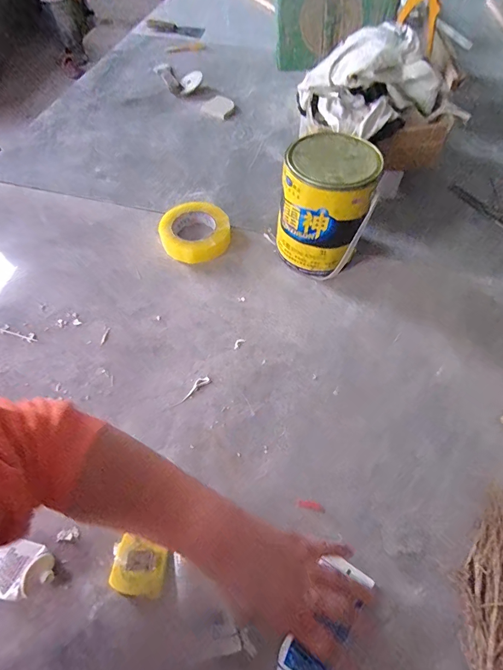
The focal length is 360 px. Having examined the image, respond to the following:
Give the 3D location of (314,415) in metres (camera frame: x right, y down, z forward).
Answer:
(0.087, 0.111, 0.494)

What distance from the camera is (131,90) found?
0.935 metres

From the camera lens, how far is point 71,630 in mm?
380

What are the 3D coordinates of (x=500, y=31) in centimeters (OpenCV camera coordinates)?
(72.1, -87.7, 103.4)

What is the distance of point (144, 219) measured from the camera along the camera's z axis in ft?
2.341

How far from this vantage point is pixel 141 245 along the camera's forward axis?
66.7cm

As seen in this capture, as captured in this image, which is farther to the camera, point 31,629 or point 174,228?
point 174,228

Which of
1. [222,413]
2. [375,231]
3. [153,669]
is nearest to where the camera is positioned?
[153,669]

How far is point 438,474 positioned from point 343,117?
0.555 m

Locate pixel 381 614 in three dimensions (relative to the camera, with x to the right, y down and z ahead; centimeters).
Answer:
(14.0, 30.2, 38.6)

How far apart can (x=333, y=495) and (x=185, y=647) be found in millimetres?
225

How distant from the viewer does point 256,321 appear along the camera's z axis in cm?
57.7

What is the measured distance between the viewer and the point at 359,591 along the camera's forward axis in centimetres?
38.1

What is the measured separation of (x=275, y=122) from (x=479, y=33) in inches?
28.17

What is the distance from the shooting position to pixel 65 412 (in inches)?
12.29

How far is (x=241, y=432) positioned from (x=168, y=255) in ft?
1.137

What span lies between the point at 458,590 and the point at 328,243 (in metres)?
0.463

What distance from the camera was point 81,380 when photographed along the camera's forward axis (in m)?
0.526

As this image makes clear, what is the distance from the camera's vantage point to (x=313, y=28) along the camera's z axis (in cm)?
78.8

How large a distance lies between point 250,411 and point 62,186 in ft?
2.094

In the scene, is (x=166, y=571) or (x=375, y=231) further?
(x=375, y=231)

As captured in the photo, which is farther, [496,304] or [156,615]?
[496,304]

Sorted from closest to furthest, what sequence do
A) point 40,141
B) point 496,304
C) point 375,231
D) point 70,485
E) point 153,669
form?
1. point 70,485
2. point 153,669
3. point 496,304
4. point 375,231
5. point 40,141
